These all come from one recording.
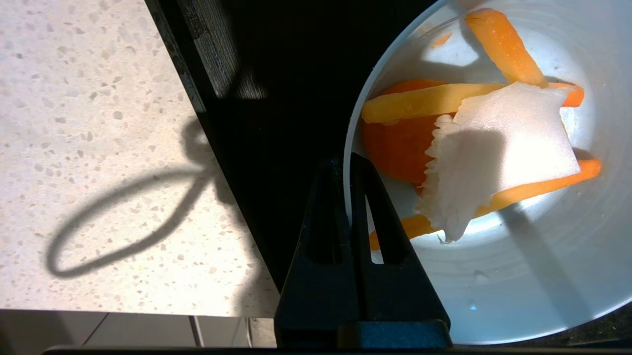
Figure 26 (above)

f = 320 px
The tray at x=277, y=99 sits 5.4 inches from the camera.
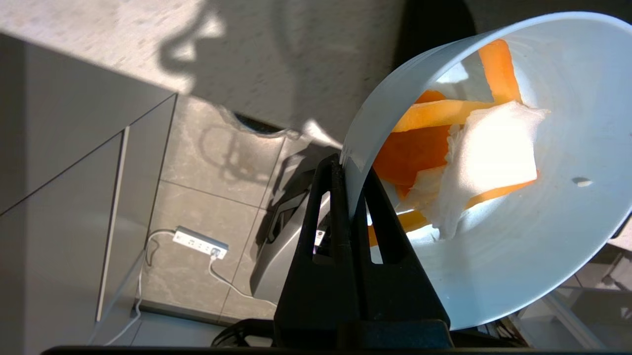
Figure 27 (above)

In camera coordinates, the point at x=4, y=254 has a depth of 14.7 inches.
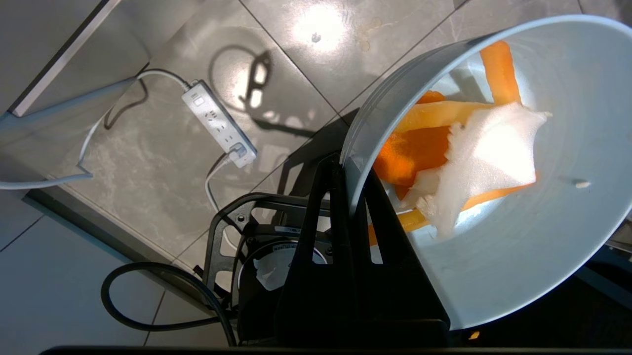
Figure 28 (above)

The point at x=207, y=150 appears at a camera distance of 31.1 inches.
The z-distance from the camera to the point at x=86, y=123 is 22.2 inches.
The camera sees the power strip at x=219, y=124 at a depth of 29.1 inches.
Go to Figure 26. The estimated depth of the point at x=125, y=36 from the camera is 5.3 inches.
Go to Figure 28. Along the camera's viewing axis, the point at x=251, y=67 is 28.5 inches out.
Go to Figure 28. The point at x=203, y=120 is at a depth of 28.7 inches.
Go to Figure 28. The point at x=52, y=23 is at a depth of 9.2 inches.
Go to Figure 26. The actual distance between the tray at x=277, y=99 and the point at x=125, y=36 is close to 2.7 inches.
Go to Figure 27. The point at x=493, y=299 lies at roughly 6.7 inches from the camera.
